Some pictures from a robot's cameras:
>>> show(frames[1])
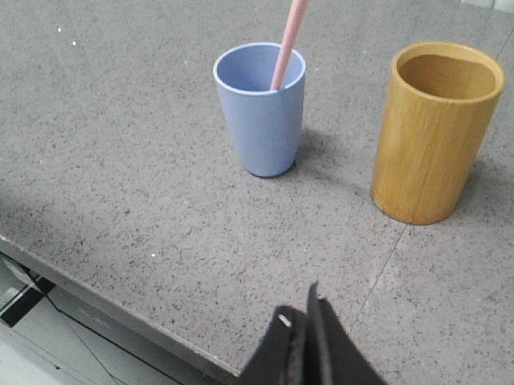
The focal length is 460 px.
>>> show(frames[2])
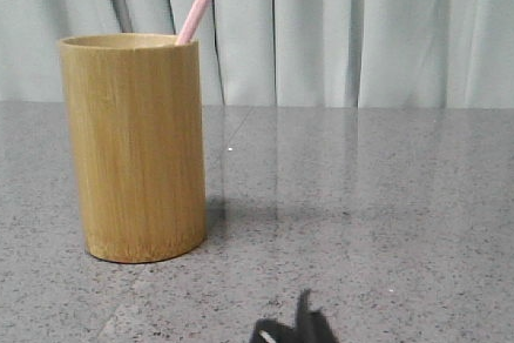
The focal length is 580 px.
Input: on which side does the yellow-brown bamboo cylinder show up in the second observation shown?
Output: left
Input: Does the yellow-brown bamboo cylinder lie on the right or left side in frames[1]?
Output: right
